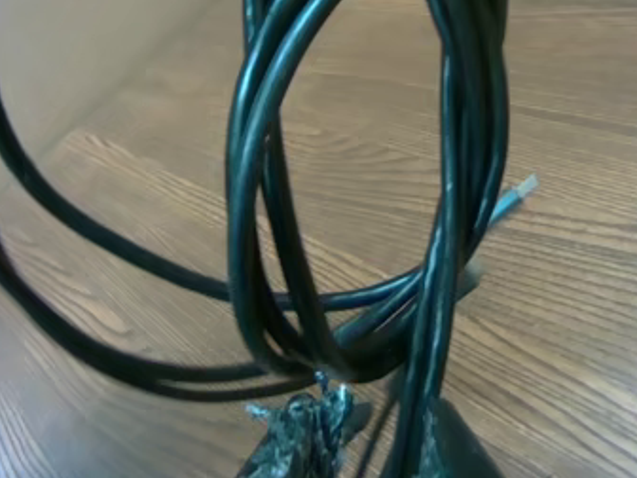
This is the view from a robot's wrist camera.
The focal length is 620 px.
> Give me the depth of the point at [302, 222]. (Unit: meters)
0.604 meters
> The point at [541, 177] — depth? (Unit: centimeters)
50.2 centimeters
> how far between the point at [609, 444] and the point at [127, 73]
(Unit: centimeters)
91.8 centimeters
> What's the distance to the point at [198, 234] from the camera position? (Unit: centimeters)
66.9 centimeters
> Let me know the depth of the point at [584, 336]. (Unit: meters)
0.402 meters
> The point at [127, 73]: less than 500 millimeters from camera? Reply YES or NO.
NO
